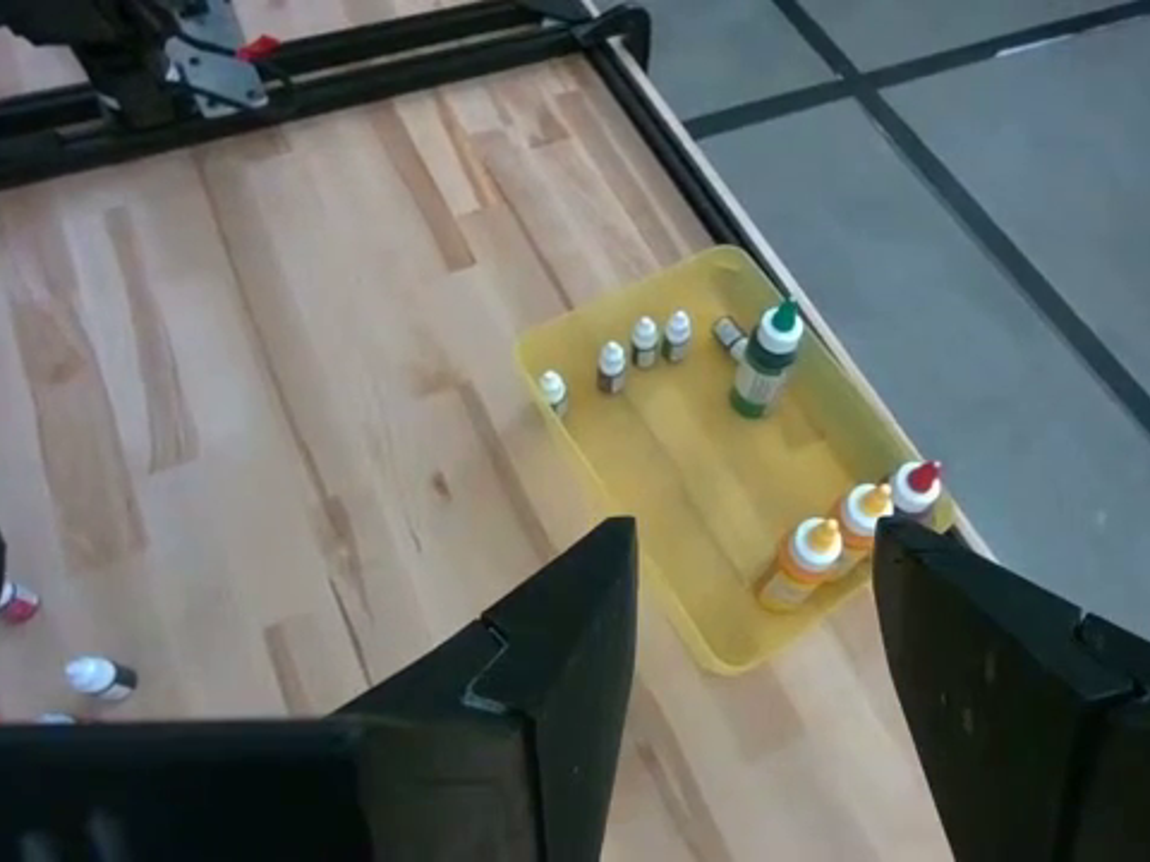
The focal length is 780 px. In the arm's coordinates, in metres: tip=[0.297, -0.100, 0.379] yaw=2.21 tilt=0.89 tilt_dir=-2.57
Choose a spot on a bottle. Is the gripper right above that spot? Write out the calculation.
Bottle: pixel (779, 334)
Where the gripper would land: (655, 798)
Gap right in the image ≈ 0.067 m
Gap up in the image ≈ 0.260 m
Image right, in the arm's axes = (cos(yaw), sin(yaw)) = (cos(2.21), sin(2.21)) = (-0.597, 0.803)
Image up, in the arm's axes = (-sin(yaw), cos(yaw)) = (-0.803, -0.597)
Move = gap right · image right + gap up · image up = 0.067 · (-0.597, 0.803) + 0.260 · (-0.803, -0.597) = (-0.249, -0.101) m
New position = tip + move = (0.297, -0.100) + (-0.249, -0.101) = (0.048, -0.201) m
Length of the move = √((-0.249)² + (-0.101)²) = 0.269 m
Lined up (within 0.02 m)? 0.269 ≥ 0.02, so no
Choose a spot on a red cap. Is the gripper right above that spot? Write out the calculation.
Red cap: pixel (923, 477)
Where the gripper would land: (655, 798)
Gap right in the image ≈ 0.146 m
Gap up in the image ≈ 0.162 m
Image right, in the arm's axes = (cos(yaw), sin(yaw)) = (cos(2.21), sin(2.21)) = (-0.597, 0.803)
Image up, in the arm's axes = (-sin(yaw), cos(yaw)) = (-0.803, -0.597)
Move = gap right · image right + gap up · image up = 0.146 · (-0.597, 0.803) + 0.162 · (-0.803, -0.597) = (-0.217, 0.021) m
New position = tip + move = (0.297, -0.100) + (-0.217, 0.021) = (0.080, -0.079) m
Length of the move = √((-0.217)² + 0.021²) = 0.218 m
Lined up (within 0.02 m)? 0.218 ≥ 0.02, so no
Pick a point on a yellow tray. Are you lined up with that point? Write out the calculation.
Yellow tray: pixel (715, 475)
Where the gripper would land: (655, 798)
Gap right in the image ≈ 0.036 m
Gap up in the image ≈ 0.208 m
Image right, in the arm's axes = (cos(yaw), sin(yaw)) = (cos(2.21), sin(2.21)) = (-0.597, 0.803)
Image up, in the arm's axes = (-sin(yaw), cos(yaw)) = (-0.803, -0.597)
Move = gap right · image right + gap up · image up = 0.036 · (-0.597, 0.803) + 0.208 · (-0.803, -0.597) = (-0.189, -0.095) m
New position = tip + move = (0.297, -0.100) + (-0.189, -0.095) = (0.108, -0.195) m
Length of the move = √((-0.189)² + (-0.095)²) = 0.212 m
Lined up (within 0.02 m)? 0.212 ≥ 0.02, so no
